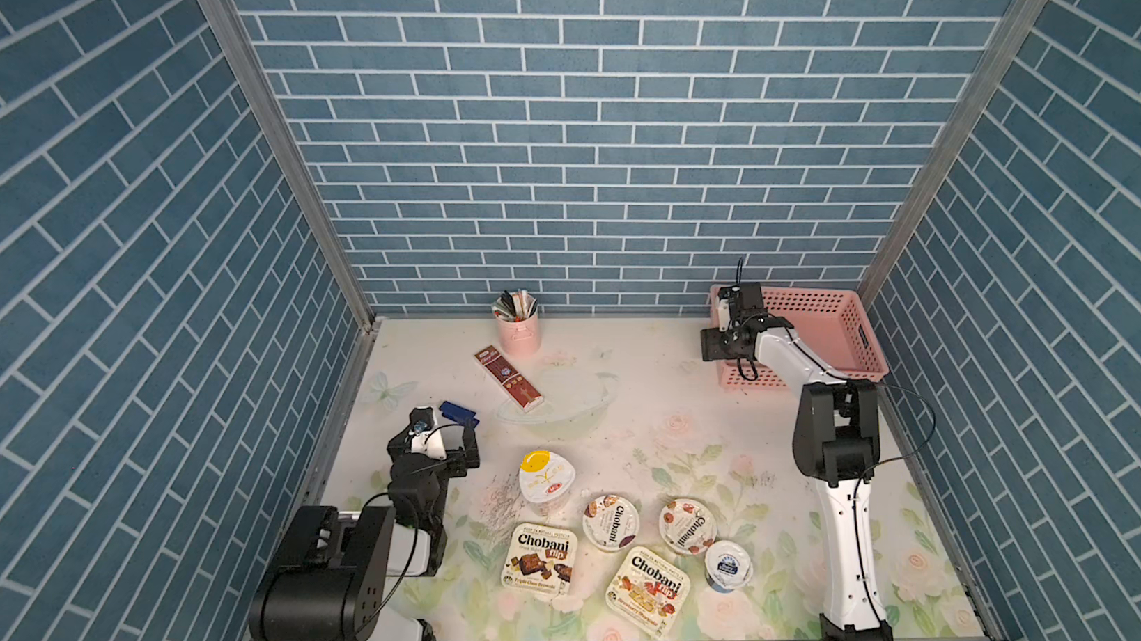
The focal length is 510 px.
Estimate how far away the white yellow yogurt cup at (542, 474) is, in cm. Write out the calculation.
Real size ≈ 8.5 cm
Opposite edges: (524, 493), (560, 456)
Size in pixels = √((560 - 524)² + (493 - 456)²) = 52 px
Depth = focal length × real size / size in pixels = 510 × 8.5 / 52 = 83.4 cm
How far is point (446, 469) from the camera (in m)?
0.816
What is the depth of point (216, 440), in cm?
77.3
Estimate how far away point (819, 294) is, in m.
1.200
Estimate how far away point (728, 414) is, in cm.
107.9
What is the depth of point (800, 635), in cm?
79.7
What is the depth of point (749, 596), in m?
0.836
